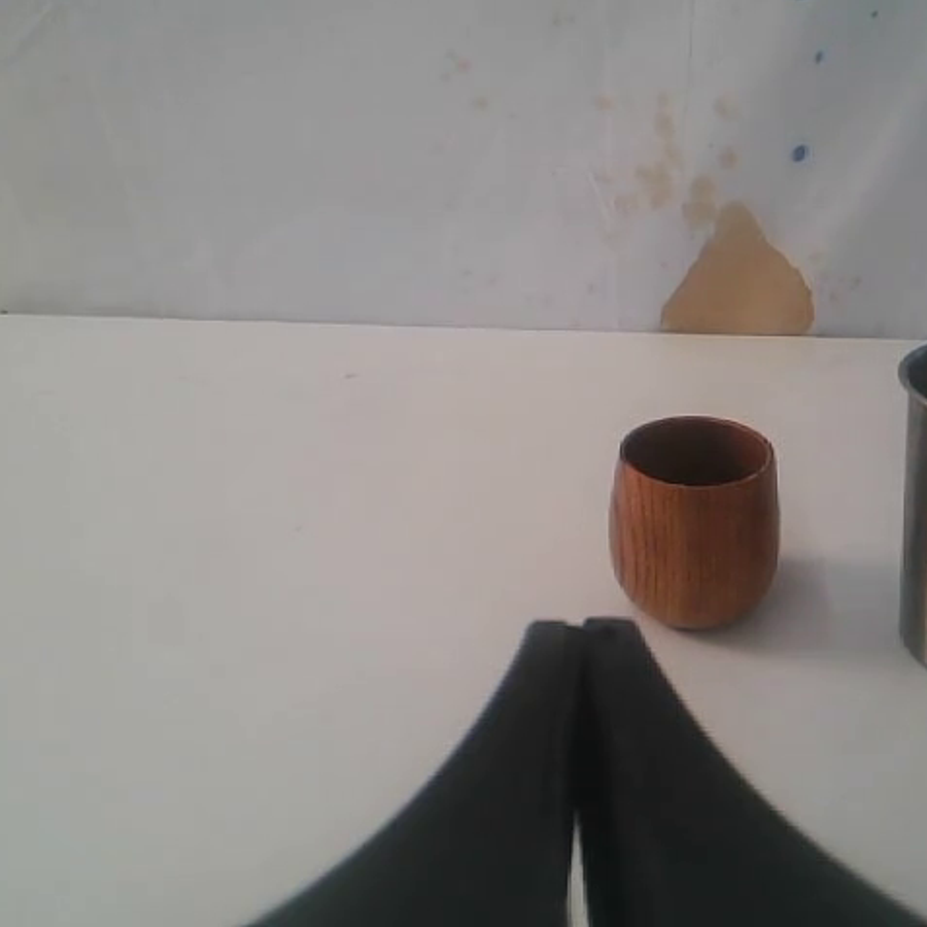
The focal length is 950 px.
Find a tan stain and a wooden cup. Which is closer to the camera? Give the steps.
Tan stain: at (743, 286), depth ≈ 68.4 cm
Wooden cup: at (694, 498), depth ≈ 39.1 cm
Compare the depths: 39.1 < 68.4
Closer to the camera: wooden cup
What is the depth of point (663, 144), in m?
0.642
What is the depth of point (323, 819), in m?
0.337
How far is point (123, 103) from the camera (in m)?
0.683
